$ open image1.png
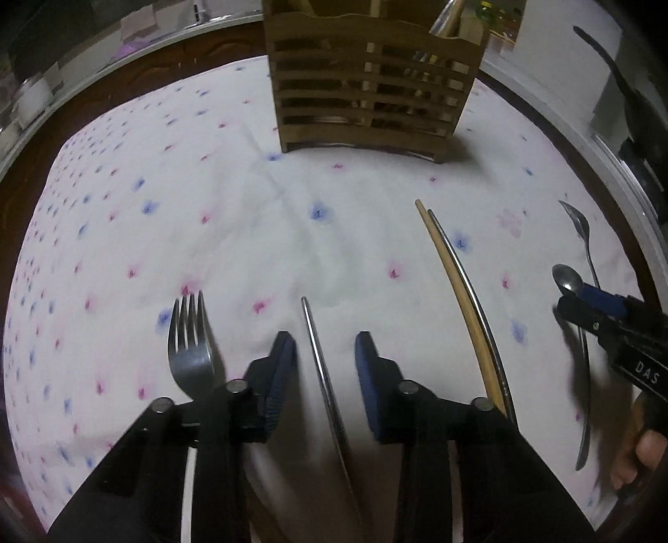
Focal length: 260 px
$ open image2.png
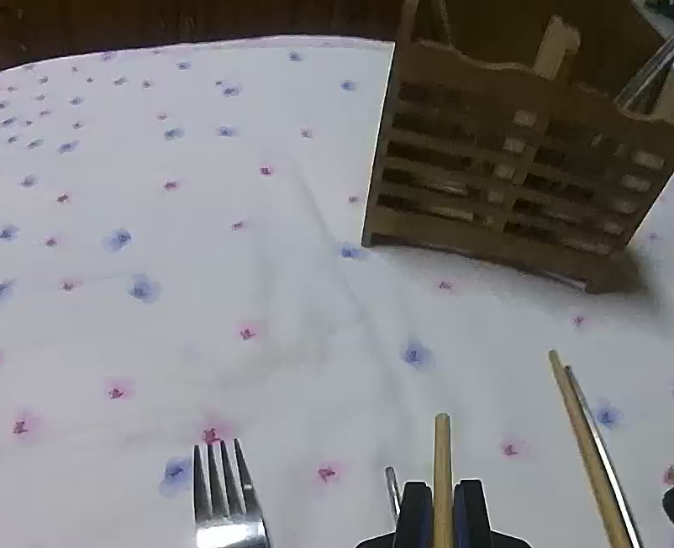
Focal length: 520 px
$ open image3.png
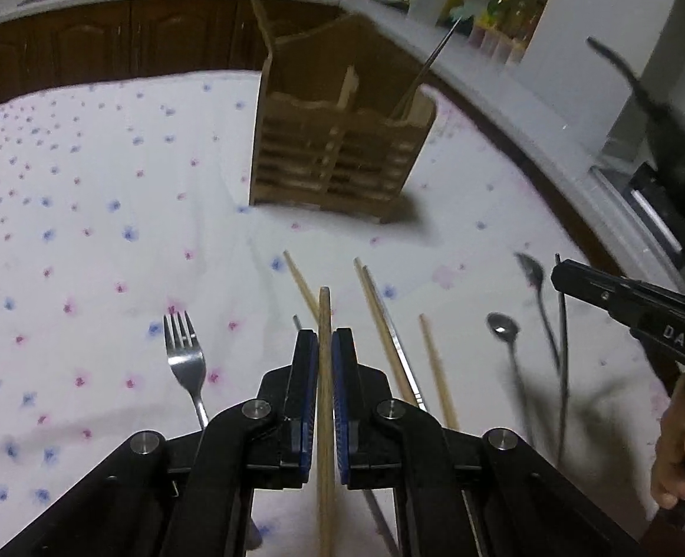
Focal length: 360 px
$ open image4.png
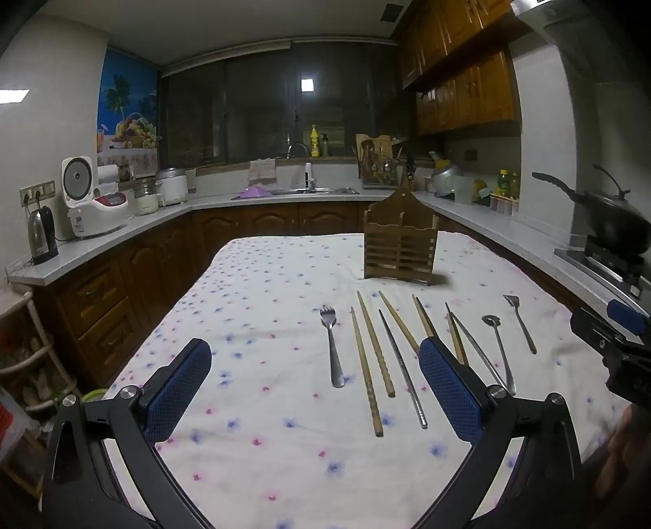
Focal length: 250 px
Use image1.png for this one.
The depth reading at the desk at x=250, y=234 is 0.153 m.
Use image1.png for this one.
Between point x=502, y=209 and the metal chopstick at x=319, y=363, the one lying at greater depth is point x=502, y=209.
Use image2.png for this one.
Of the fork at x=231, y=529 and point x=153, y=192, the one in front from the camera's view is the fork at x=231, y=529.
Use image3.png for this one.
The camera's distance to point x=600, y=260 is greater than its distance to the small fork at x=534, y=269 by 0.062 m.
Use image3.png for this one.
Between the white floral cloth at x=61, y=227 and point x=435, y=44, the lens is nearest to the white floral cloth at x=61, y=227.
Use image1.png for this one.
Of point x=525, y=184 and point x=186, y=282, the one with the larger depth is point x=525, y=184.
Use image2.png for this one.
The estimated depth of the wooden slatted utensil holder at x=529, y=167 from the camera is 0.233 m.
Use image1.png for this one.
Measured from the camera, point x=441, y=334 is 0.127 m away.
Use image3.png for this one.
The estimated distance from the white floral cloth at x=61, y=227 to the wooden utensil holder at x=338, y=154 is 0.262 m.
